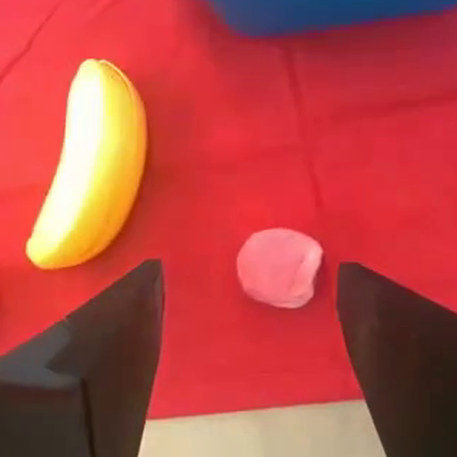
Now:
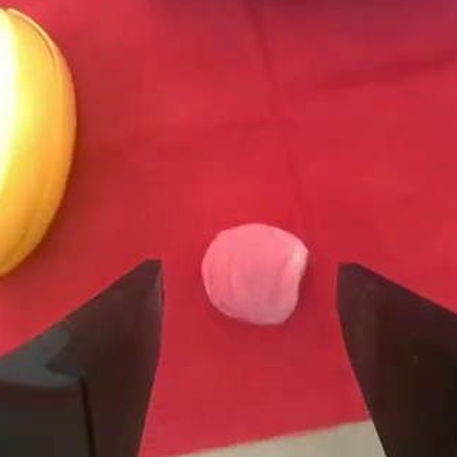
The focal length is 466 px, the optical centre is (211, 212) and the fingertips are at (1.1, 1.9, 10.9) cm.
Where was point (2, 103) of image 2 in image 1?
[93, 133]
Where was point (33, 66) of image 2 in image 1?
[115, 106]
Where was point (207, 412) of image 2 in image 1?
[236, 378]
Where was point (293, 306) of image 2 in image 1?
[310, 294]
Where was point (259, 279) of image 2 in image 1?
[281, 271]
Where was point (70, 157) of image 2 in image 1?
[141, 173]
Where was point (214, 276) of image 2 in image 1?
[246, 268]
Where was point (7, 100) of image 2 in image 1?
[97, 131]
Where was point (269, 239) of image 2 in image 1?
[289, 240]
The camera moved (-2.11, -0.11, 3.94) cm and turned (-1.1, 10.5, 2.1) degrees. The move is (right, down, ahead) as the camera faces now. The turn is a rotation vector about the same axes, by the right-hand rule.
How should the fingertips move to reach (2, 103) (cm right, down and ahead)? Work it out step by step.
Match in image 1: (93, 133)
Lens distortion: small
Without the rotation = (93, 133) rotated by (1.1, -10.5, -2.1) degrees = (-7, 124)
Disparity in y = 124 - 103 = 21 px
Pixels from centre = 124 - 212 = -88 px
Depth = (focal length × move down - pixels from centre × move ahead) / disparity = (466 × (-0.11) - (-88) × 3.94) / 21 = (-51.26 - (-346.72)) / 21 = 295.46 / 21 = 14.1 cm
Right of the camera = (x - centre x) × depth / focal length = (2 - 211) × 14.1 / 466 = -6.3 cm
Down from the camera = (y - centre y) × depth / focal length = (103 - 212) × 14.1 / 466 = -3.3 cm
From the fingertips = (right, down, depth) - fingertips = (-6.3, -3.3, 14.1) - (1.1, 1.9, 10.9) = (-7.4, -5.2, 3.2) cm
Between the fingers? no
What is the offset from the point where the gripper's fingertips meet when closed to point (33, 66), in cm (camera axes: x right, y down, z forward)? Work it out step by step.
Match in image 1: (115, 106)
Lens distortion: small
Without the rotation = (115, 106) rotated by (1.1, -10.5, -2.1) degrees = (16, 95)
Disparity in y = 95 - 66 = 29 px
Pixels from centre = 95 - 212 = -117 px
Depth = (focal length × move down - pixels from centre × move ahead) / disparity = (466 × (-0.11) - (-117) × 3.94) / 29 = (-51.26 - (-460.98)) / 29 = 409.72 / 29 = 14.1 cm
Right of the camera = (x - centre x) × depth / focal length = (33 - 211) × 14.1 / 466 = -5.4 cm
Down from the camera = (y - centre y) × depth / focal length = (66 - 212) × 14.1 / 466 = -4.4 cm
From the fingertips = (right, down, depth) - fingertips = (-5.4, -4.4, 14.1) - (1.1, 1.9, 10.9) = (-6.5, -6.3, 3.2) cm
Between the fingers? no
